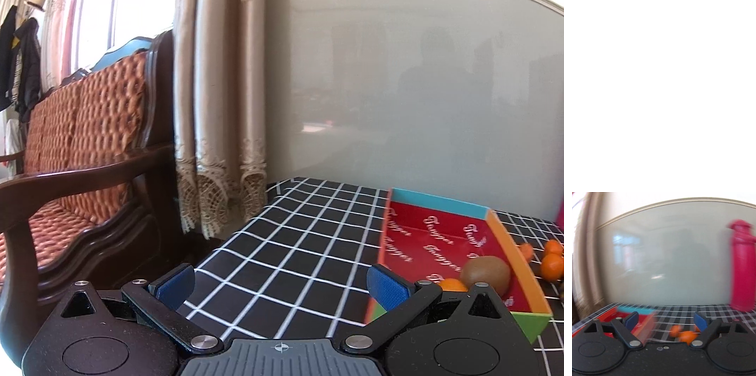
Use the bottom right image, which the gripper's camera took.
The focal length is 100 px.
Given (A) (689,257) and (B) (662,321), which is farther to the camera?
(A) (689,257)

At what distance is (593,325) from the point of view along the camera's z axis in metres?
0.073

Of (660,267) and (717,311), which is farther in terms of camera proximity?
(660,267)

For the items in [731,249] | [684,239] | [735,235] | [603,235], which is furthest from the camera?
[603,235]

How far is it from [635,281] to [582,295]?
0.370 m

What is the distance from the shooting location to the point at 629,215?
50.9cm

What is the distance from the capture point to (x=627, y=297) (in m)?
0.608

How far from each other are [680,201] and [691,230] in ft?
0.600

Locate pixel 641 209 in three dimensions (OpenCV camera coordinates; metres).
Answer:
(-0.133, -0.430, 0.480)

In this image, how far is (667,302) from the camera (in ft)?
1.788

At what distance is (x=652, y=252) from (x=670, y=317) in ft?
1.080

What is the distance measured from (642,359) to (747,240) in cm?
45.6

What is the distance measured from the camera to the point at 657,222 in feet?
1.573

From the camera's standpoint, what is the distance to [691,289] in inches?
19.65

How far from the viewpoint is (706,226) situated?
42.2 centimetres

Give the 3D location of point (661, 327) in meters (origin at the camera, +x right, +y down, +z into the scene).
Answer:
(-0.011, 0.145, 0.331)

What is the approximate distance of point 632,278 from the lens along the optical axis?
57.7 cm

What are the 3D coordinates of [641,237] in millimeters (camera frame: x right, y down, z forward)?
(-119, -251, 517)

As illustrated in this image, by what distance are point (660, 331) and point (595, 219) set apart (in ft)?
2.690

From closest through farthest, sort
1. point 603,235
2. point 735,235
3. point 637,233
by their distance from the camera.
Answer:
point 735,235, point 637,233, point 603,235

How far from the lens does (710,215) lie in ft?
1.314

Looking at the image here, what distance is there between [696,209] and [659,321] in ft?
1.773
